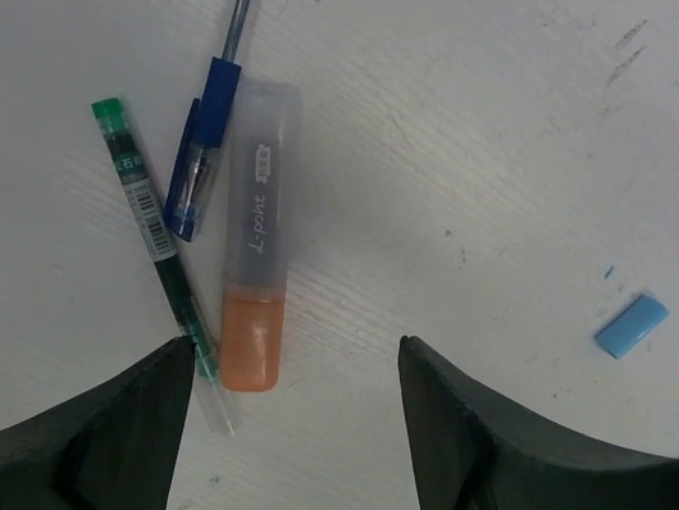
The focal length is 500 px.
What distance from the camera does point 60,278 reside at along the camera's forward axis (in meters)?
0.19

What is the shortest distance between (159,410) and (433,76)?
0.14m

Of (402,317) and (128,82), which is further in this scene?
(402,317)

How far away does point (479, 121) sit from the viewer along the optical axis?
0.630ft

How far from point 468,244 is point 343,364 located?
0.07 meters

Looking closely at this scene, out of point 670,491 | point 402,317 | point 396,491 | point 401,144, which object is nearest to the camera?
point 670,491

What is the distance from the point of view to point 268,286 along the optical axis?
18.5 cm

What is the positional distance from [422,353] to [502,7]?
0.13 meters

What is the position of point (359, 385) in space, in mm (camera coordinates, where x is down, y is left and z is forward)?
(58, -9, 220)

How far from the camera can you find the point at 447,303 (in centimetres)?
21.4

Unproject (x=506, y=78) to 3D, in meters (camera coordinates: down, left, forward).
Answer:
(-0.066, -0.063, 0.189)

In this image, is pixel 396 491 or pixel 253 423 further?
pixel 396 491

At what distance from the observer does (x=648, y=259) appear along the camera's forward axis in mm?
221

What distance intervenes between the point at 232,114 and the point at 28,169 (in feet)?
0.25

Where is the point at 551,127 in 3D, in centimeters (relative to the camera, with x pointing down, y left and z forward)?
(-5.0, -8.3, 19.7)

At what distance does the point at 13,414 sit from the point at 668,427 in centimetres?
30.7

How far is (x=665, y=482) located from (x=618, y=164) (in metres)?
0.19

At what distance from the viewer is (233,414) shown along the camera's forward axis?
21.6 cm

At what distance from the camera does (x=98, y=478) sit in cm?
8.1

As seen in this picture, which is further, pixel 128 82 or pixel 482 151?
pixel 482 151

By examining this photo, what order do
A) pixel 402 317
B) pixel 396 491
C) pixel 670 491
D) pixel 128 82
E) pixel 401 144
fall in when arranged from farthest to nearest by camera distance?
pixel 396 491, pixel 402 317, pixel 401 144, pixel 128 82, pixel 670 491

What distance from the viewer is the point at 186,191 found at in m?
0.18

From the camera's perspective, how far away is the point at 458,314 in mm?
216
